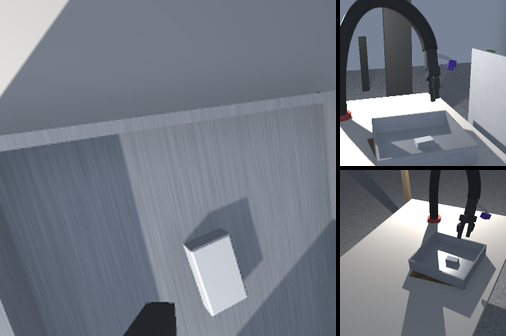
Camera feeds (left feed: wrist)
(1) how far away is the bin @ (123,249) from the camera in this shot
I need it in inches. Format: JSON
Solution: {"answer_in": 10.0}
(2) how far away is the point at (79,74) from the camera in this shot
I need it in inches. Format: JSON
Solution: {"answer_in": 9.6}
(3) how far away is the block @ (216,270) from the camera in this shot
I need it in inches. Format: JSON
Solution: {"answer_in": 9.9}
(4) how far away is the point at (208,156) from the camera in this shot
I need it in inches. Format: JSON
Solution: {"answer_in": 10.4}
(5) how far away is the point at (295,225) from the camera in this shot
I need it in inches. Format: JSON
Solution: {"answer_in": 11.4}
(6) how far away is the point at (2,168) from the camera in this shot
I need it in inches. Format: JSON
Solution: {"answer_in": 9.2}
